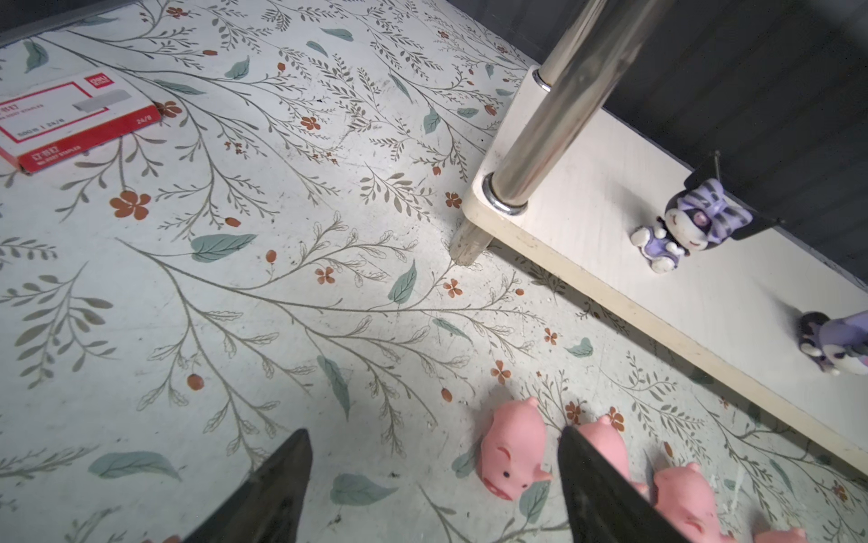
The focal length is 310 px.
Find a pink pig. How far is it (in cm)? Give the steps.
Location: (513, 442)
Edges: (481, 454), (545, 445)
Apparent span = √((545 − 481)² + (454 − 445)²) = 65 px
Actual span ≈ 3.5 cm
Distance from the camera = focal length × actual span ÷ apparent span = 310 × 3.5 ÷ 65 = 16.7 cm
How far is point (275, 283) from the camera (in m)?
0.179
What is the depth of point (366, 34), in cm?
32.7
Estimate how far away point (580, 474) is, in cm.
8.0
